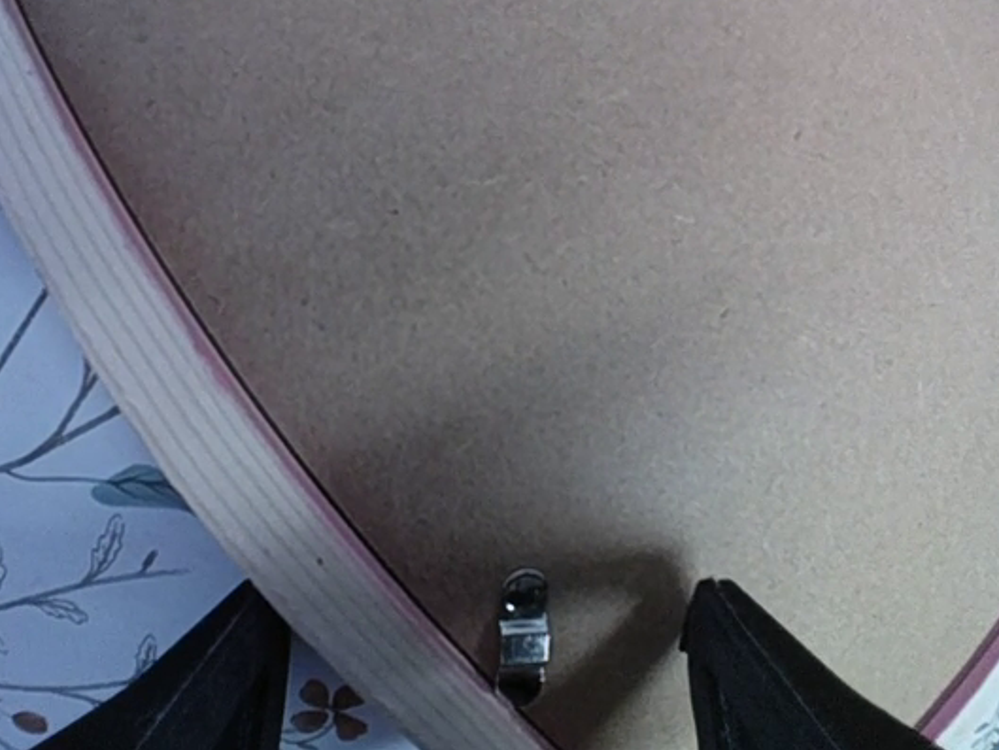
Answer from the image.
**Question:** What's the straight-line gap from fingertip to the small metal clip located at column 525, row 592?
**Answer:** around 8 mm

